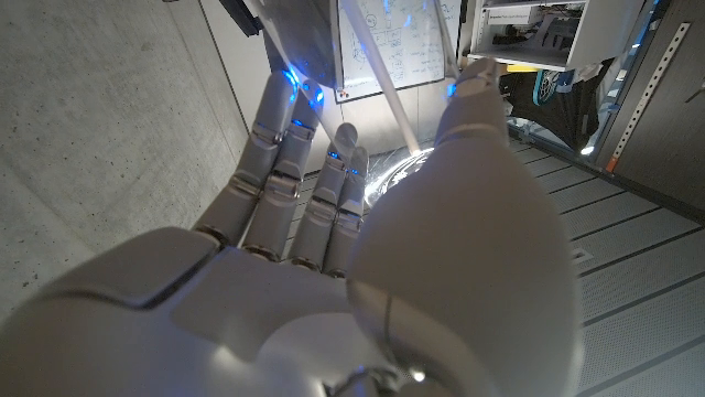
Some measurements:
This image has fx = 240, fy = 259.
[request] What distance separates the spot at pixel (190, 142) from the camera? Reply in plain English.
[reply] The spot at pixel (190, 142) sits about 1.03 m away.
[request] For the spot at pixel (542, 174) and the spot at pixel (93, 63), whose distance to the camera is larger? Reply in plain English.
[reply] Probably the spot at pixel (542, 174).
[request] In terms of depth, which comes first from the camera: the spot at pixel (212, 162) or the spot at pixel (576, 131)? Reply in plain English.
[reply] That's the spot at pixel (212, 162).
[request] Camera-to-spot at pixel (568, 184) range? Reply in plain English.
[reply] I'd estimate 1.96 m.
